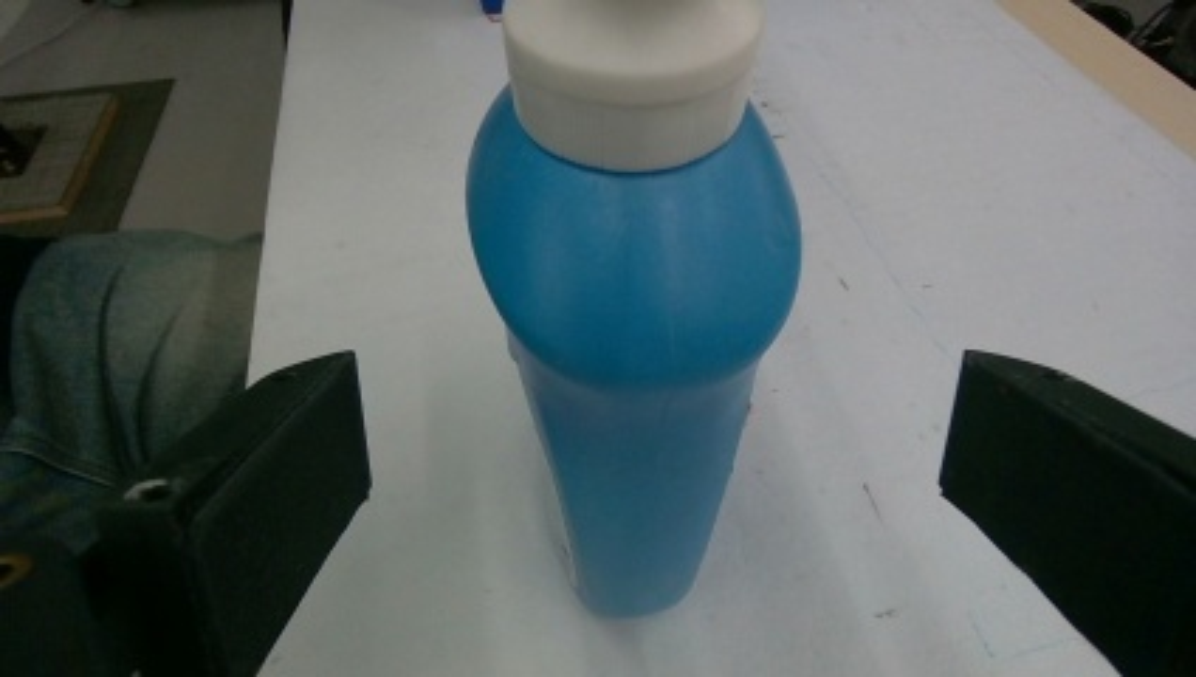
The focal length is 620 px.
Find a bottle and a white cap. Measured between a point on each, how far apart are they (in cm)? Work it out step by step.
Bottle: pixel (636, 235), depth: about 7.8 cm
White cap: pixel (630, 66), depth: about 6.6 cm
Difference in the image plane: about 1.6 cm
Depth difference = 7.8 - 6.6 = 1.2 cm
Straight-line distance = sqrt(difference in the image plane^2 + depth difference^2) = sqrt(1.6^2 + 1.2^2) = 2.0 cm
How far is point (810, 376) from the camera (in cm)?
26.3
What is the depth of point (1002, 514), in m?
0.083
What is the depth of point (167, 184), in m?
1.330
